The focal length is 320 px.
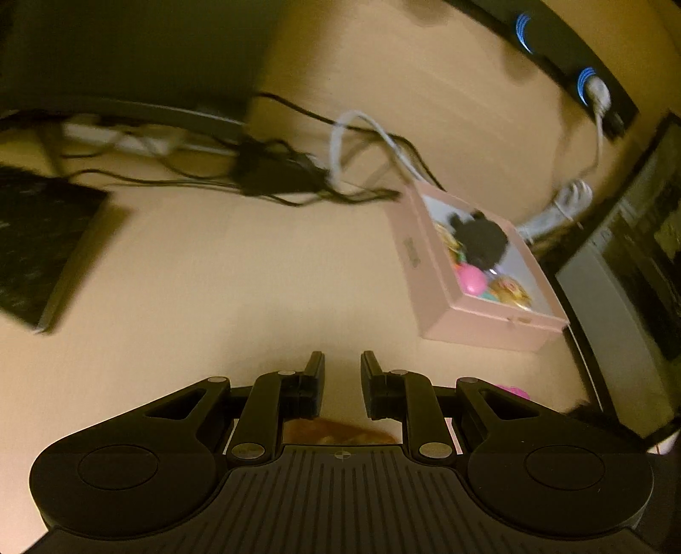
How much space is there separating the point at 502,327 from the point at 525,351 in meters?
0.095

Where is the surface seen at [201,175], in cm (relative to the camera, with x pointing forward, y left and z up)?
(32.9, 15.9, 11.9)

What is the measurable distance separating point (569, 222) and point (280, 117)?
0.528 metres

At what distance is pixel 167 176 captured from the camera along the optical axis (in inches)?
12.15

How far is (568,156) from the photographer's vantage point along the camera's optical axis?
0.407 m

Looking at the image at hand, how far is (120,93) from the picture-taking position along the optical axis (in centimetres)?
19.2

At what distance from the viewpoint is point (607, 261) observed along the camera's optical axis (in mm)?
387

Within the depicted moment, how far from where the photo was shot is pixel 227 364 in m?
0.208

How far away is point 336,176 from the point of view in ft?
1.304

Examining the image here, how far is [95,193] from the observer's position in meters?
0.205

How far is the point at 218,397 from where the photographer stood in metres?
0.079

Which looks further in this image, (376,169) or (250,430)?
(376,169)

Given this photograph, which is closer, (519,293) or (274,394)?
(274,394)

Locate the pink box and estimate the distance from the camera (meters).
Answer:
(412, 252), 0.351 meters

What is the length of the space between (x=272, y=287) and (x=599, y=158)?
58.0 centimetres

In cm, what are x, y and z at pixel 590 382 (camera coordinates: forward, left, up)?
(37.0, -40.0, -16.5)

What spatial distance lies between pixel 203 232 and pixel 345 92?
246 millimetres
